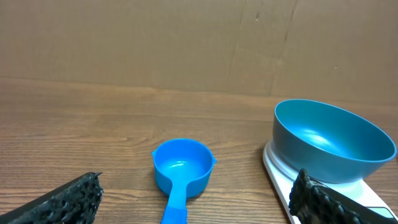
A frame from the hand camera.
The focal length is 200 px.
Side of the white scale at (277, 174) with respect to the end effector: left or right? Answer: Right.
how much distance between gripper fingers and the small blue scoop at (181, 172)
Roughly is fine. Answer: 24 centimetres.
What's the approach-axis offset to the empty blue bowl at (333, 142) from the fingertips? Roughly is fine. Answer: 24 centimetres.
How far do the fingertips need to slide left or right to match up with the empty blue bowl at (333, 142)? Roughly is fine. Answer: Right: 25 centimetres.
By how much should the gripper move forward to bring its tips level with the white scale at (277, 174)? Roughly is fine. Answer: 17 centimetres.
